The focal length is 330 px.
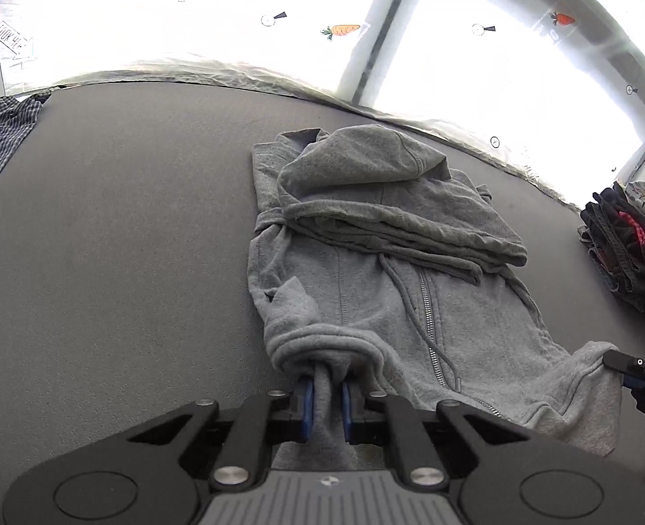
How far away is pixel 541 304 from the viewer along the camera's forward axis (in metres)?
0.398

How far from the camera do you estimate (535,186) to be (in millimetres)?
766

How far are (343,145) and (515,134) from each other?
62.0 centimetres

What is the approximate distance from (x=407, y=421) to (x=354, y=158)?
0.983ft

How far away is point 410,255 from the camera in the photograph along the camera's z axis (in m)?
0.339

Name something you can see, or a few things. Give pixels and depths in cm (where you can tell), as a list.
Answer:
- dark grey table [107,244]: 26.7 cm
- grey zip hoodie [373,261]: 33.1 cm
- checked shirt [1,128]

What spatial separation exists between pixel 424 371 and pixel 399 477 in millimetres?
208

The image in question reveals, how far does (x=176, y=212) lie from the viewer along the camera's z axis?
1.040ft

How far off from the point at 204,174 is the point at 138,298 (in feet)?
0.623

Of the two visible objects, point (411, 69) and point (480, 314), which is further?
point (411, 69)

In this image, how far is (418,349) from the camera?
0.269 meters

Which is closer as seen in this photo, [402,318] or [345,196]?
[402,318]

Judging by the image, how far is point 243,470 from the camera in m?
0.058

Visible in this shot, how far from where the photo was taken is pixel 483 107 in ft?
2.121

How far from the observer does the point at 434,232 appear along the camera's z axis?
1.121 feet

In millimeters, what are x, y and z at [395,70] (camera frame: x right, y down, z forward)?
(146, -403, 593)

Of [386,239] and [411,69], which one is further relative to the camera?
[411,69]

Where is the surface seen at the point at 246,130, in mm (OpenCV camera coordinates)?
(-117, -207, 477)
